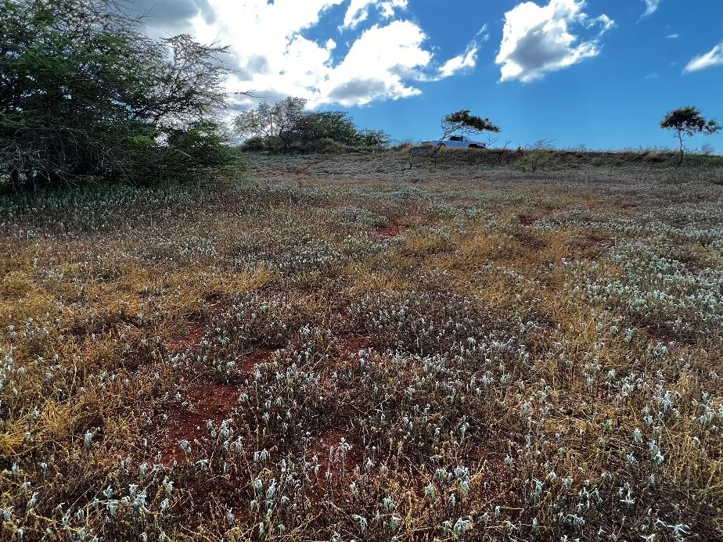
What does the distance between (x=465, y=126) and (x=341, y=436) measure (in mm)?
52887

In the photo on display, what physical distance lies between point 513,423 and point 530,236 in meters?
7.30

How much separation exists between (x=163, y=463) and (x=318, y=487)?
3.97ft

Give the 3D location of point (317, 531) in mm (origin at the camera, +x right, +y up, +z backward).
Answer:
(-267, -1536, -2466)

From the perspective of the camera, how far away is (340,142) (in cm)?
5142

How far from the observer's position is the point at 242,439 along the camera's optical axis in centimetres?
321

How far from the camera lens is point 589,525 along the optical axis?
2.65 m

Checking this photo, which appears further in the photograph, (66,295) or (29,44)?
(29,44)

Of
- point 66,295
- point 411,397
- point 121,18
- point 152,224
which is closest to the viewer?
point 411,397

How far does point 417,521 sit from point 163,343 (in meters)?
3.27

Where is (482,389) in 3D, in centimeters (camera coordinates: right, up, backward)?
(115, -110, -383)

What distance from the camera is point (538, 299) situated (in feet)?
19.2

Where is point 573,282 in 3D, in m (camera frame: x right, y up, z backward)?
(3.57, -0.15, -6.63)

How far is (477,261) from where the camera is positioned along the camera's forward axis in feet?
24.9

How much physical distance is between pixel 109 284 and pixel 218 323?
2261mm

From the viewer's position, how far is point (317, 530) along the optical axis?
2.48 metres

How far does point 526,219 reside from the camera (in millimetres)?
12370

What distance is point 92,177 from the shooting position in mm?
12847

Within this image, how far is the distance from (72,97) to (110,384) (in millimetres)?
11461

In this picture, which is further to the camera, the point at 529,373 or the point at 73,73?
the point at 73,73

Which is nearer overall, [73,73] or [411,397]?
[411,397]

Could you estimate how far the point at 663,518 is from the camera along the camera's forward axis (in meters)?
2.77

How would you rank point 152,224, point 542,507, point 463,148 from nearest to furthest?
point 542,507, point 152,224, point 463,148
